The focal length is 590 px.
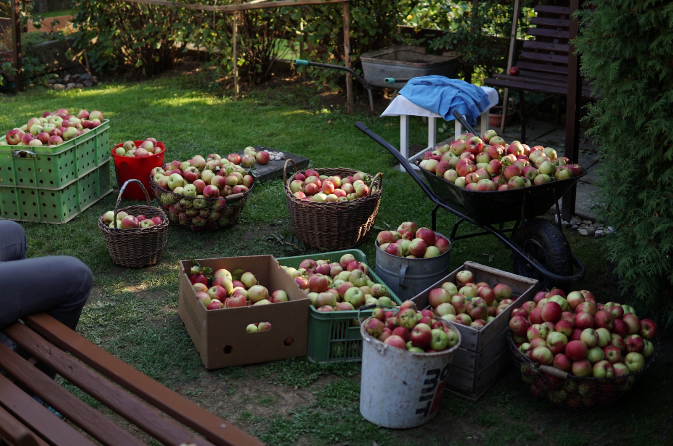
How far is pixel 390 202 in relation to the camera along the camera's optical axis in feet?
17.0

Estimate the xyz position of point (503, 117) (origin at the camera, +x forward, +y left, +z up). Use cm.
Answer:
(670, -188, 119)

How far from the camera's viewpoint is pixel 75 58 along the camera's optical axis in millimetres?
9211

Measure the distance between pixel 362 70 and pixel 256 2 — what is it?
62.3 inches

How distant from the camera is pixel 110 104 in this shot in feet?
25.9

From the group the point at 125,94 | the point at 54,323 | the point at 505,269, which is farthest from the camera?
the point at 125,94

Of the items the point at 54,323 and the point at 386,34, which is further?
the point at 386,34

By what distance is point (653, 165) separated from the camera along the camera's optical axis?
3.15 m

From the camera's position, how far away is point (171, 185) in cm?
445

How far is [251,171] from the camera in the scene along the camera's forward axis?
518cm

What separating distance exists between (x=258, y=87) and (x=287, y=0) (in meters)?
1.73

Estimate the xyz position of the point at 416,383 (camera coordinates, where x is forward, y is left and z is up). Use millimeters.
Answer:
(2615, -351, -708)

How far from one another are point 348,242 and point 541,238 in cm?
141

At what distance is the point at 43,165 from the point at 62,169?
0.13 metres

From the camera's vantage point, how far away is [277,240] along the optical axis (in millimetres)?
4531

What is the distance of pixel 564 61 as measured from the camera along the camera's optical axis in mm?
6230

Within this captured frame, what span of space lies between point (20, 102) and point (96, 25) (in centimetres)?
191

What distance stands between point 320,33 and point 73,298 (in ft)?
19.4

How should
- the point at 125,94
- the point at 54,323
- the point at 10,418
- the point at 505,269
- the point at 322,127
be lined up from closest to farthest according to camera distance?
1. the point at 10,418
2. the point at 54,323
3. the point at 505,269
4. the point at 322,127
5. the point at 125,94

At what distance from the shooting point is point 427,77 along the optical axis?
557 cm

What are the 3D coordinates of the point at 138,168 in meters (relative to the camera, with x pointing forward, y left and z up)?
(5.02, 1.67, 0.46)
